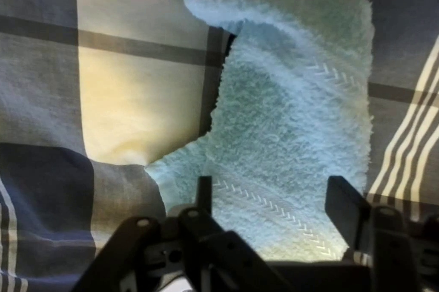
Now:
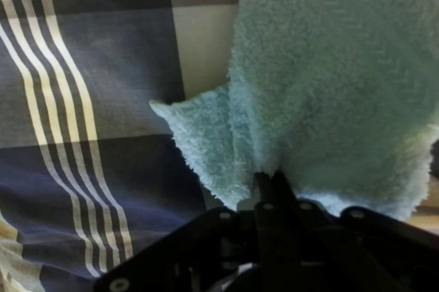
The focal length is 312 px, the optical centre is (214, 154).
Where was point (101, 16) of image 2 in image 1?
[11, 38]
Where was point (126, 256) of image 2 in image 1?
[9, 254]
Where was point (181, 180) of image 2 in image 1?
[71, 193]
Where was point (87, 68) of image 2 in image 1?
out of view
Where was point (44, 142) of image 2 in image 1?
out of view
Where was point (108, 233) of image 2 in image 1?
out of view
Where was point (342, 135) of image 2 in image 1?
hidden
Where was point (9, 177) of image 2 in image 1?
out of view
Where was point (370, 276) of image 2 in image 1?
on the gripper
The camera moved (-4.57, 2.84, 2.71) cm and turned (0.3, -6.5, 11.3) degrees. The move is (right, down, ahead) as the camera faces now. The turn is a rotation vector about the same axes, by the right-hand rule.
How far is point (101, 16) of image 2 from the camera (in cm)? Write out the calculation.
Same point in image 1: (11, 38)
Lens distortion: small
Corrected for the turn = (11, 38) rotated by (-0.3, 6.5, -11.3) degrees = (41, 83)
Disparity in y = 83 - 16 = 67 px
Pixels from centre = 83 - 154 = -71 px
Depth = (focal length · move down - pixels from centre · move ahead) / disparity = (312 · 2.84 - (-71) · 2.71) / 67 = (886.08 - (-192.41)) / 67 = 1078.49 / 67 = 16.1 cm
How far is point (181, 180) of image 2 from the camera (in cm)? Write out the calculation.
Same point in image 1: (71, 193)
Lens distortion: small
Corrected for the turn = (71, 193) rotated by (-0.3, 6.5, -11.3) degrees = (122, 216)
Disparity in x = 122 - 181 = -59 px
Pixels from centre = 122 - 214 = -92 px
Depth = (focal length · move right - pixels from centre · move ahead) / disparity = (312 · (-4.57) - (-92) · 2.71) / (-59) = (-1425.84 - (-249.32)) / (-59) = -1176.52 / (-59) = 19.9 cm
